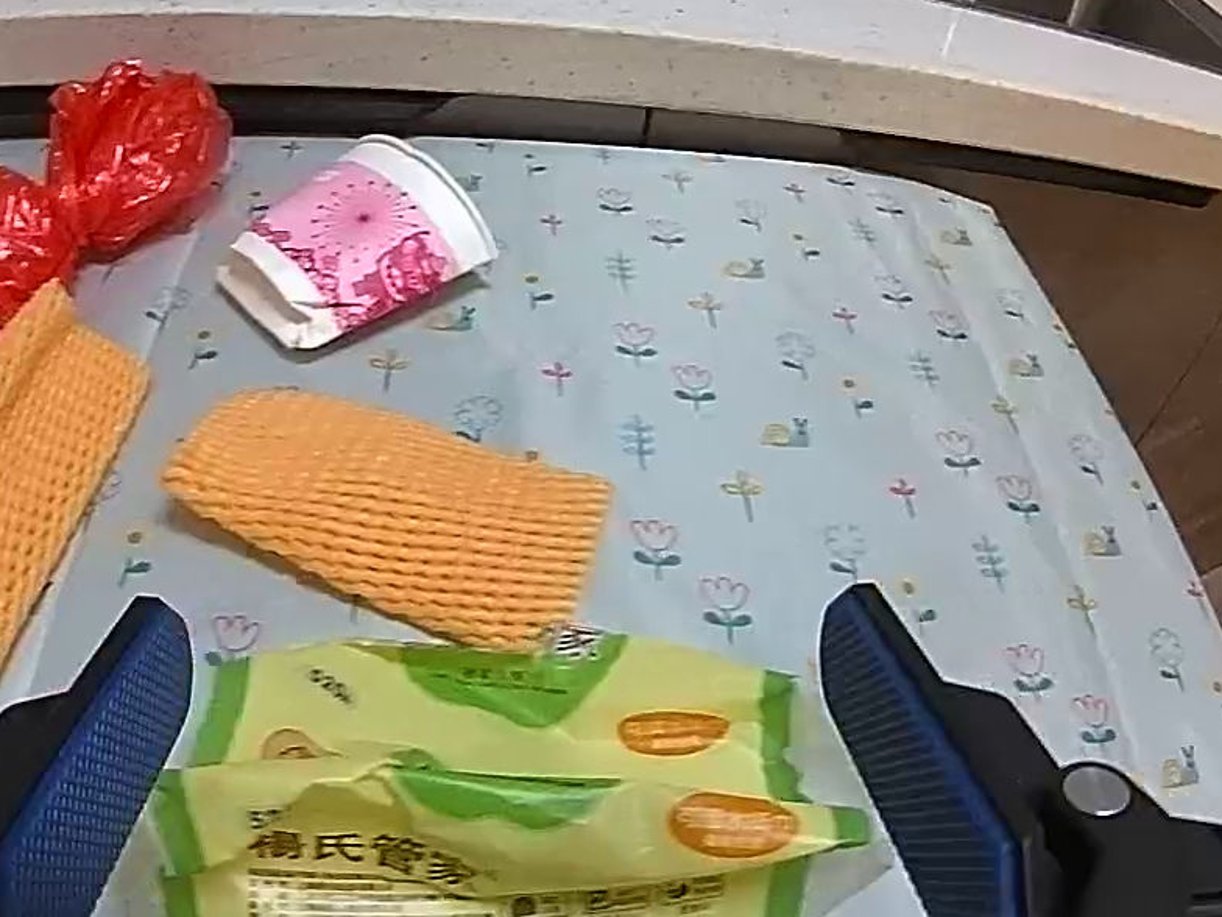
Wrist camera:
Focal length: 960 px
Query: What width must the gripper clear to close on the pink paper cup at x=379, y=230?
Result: It measures about 0.095 m.
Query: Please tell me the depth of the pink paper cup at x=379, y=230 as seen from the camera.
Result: It's about 0.365 m away.
